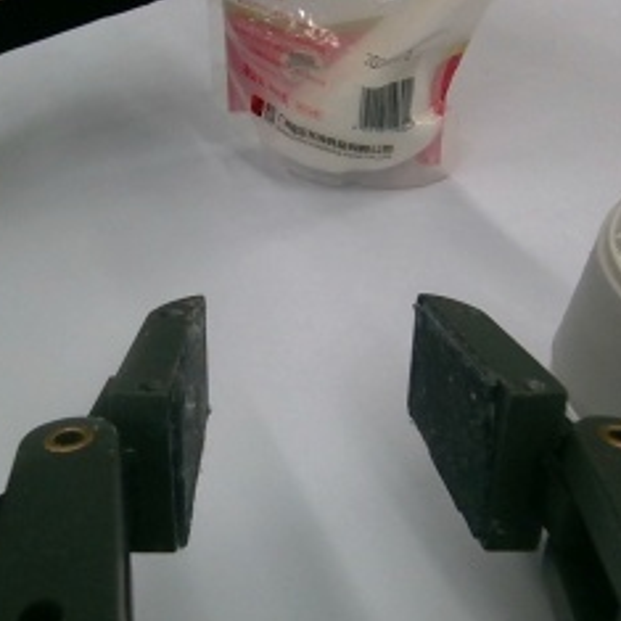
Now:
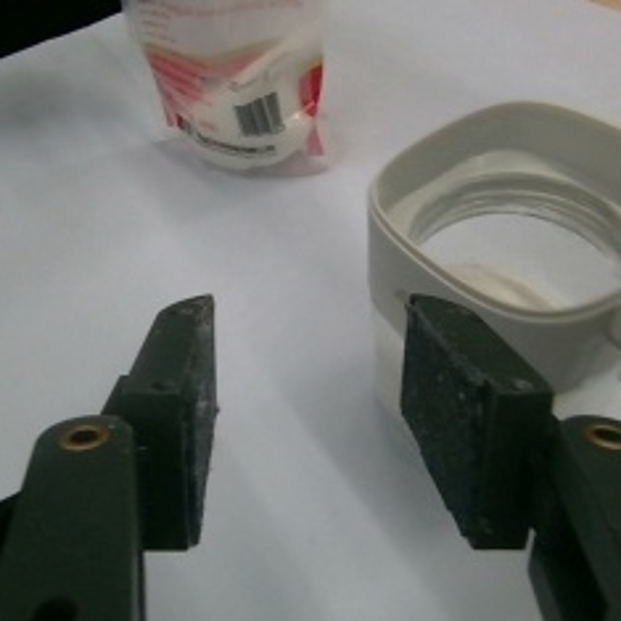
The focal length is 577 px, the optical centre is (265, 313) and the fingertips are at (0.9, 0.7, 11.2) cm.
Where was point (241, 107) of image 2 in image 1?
[372, 90]
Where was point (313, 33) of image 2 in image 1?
[475, 9]
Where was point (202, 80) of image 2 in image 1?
[319, 51]
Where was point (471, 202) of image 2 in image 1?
out of view
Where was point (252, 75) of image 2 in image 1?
[399, 50]
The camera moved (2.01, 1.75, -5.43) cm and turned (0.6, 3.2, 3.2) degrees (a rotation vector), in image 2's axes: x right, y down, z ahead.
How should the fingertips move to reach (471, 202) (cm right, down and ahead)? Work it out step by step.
Same point in image 1: out of view, so can't triangulate
Depth: about 18.7 cm
Right of the camera = (x - centre x) * depth / focal length = (471 - 265) * 18.7 / 577 = 6.7 cm
Down from the camera = (y - centre y) * depth / focal length = (202 - 313) * 18.7 / 577 = -3.6 cm
From the fingertips = (right, down, depth) - fingertips = (6.7, -3.6, 18.7) - (0.9, 0.7, 11.2) = (5.8, -4.3, 7.5) cm
Would closing now pinch that exact spot? no
